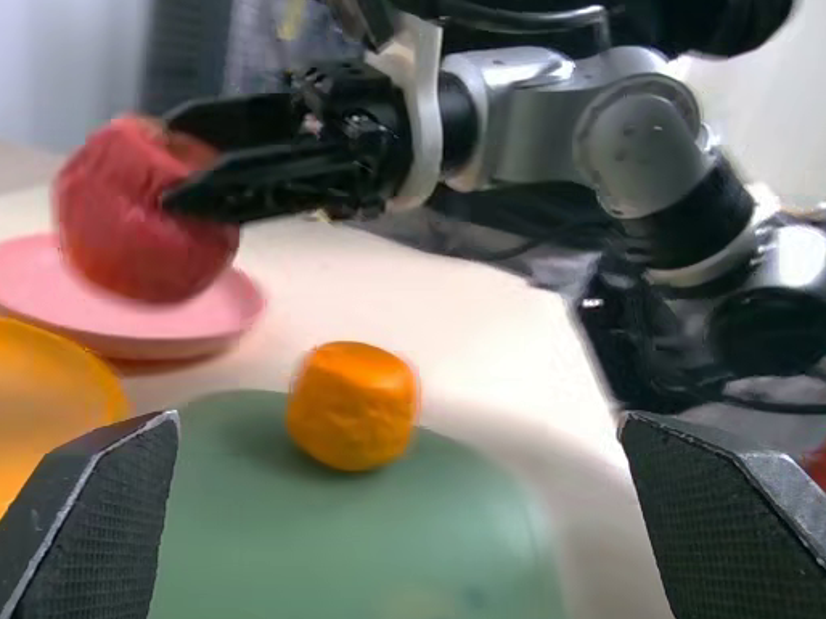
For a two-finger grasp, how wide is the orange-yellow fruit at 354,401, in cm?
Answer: 7 cm.
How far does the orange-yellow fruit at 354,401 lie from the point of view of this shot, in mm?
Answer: 307 mm.
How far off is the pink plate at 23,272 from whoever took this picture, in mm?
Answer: 433 mm.
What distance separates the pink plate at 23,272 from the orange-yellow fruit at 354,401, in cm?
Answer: 27 cm.
